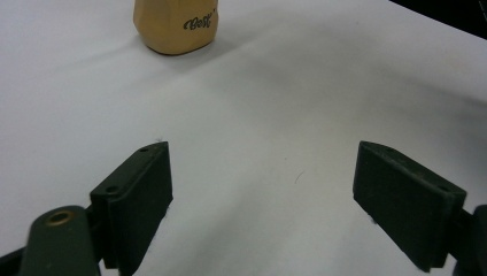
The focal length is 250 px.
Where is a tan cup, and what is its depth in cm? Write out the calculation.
Position in the image: (175, 27)
Opposite edges: (136, 27), (216, 27)
Size in the image = 216 - 136 = 80 px
Physical size ≈ 7.8 cm
Depth = focal length × physical size / size in the image = 250 × 7.8 / 80 = 24.4 cm
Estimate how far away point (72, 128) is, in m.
0.178
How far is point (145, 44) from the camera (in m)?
0.257
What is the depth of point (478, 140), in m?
0.243
